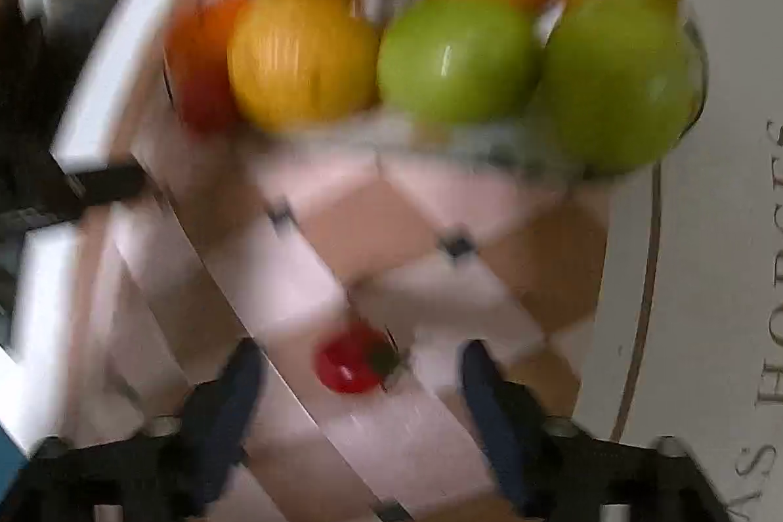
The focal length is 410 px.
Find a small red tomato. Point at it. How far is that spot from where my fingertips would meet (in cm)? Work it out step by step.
Where the fingertips would meet: pixel (362, 354), depth ≈ 12.9 cm
Small red tomato: pixel (353, 360), depth ≈ 15.0 cm
Forward = object depth − fingertip depth = 15.0 − 12.9 = 2.1 cm
Right of the fingertips ≈ -0.3 cm
Down from the fingertips ≈ 0.8 cm
Straight-line distance = √(forward² + right² + down²) = √(2.1² + (-0.3)² + 0.8²) = 2.3 cm
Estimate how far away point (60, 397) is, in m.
0.233
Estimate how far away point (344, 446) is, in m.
0.163
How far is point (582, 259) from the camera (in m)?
0.147
